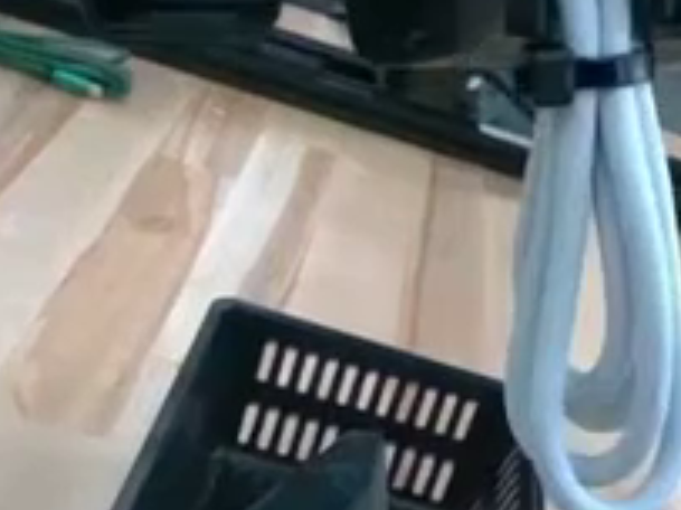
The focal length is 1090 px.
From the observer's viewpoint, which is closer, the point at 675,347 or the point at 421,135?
the point at 675,347

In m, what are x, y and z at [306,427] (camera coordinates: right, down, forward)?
(-0.010, 0.058, 0.369)

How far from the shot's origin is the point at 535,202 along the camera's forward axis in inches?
4.69

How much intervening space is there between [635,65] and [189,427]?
239 millimetres

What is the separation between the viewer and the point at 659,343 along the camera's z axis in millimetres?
117

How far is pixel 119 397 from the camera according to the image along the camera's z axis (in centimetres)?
39.1

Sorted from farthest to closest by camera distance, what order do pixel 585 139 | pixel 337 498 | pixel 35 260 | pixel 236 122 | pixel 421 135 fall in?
pixel 421 135, pixel 236 122, pixel 35 260, pixel 585 139, pixel 337 498

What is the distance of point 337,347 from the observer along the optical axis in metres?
0.361

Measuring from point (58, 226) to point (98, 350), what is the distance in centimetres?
8.5

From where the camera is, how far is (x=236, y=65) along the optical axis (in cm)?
65.0

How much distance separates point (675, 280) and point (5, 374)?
0.310m

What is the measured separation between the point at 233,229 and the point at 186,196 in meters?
0.030

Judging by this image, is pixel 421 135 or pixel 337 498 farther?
pixel 421 135

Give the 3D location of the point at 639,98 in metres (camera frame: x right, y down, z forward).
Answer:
(0.031, -0.016, 0.112)

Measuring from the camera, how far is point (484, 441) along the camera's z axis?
359 mm

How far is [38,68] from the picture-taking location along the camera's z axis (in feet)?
1.926

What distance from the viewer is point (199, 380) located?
0.335 meters

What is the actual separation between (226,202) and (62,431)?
18.9 cm

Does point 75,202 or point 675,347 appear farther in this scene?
point 75,202

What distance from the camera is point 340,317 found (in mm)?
472

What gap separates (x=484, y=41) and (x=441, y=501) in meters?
0.272

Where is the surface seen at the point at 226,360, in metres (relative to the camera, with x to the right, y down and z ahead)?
(-0.035, 0.034, 0.358)

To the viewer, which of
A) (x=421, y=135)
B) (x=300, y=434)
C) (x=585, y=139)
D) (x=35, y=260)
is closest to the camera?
(x=585, y=139)
